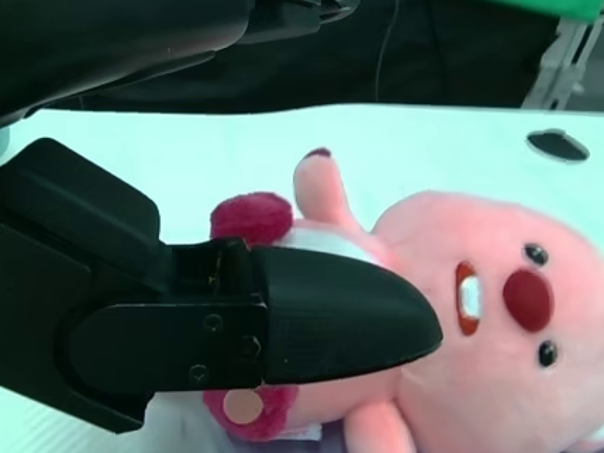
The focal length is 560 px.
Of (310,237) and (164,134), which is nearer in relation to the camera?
(310,237)

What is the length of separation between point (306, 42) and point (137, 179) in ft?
1.539

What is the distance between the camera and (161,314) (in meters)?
0.086

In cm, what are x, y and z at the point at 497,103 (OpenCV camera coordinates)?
(32.4, -20.6, 94.2)

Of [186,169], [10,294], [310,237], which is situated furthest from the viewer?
[186,169]

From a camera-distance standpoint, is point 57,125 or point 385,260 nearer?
point 385,260

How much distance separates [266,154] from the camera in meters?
0.474

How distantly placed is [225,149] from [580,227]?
294 mm

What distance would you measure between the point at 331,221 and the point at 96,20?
0.207 metres

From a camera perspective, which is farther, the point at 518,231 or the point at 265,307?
the point at 518,231

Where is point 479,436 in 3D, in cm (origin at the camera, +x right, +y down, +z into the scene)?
(6.8, 8.2, 22.9)

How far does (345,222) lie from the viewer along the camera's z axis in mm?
269

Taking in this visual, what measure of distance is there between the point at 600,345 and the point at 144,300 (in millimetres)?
213

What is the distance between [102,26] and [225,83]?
769 millimetres

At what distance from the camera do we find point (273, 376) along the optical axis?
95mm

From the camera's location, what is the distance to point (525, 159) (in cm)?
54.7

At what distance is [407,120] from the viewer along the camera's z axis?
1.889ft

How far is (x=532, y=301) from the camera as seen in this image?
233 millimetres

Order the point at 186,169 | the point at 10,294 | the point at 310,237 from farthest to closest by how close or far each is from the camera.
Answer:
the point at 186,169 > the point at 310,237 > the point at 10,294

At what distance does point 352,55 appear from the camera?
826mm

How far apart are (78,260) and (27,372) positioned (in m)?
0.020

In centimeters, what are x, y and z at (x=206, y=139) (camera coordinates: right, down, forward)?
(-8.3, -7.5, 47.6)

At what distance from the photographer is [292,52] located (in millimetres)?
801
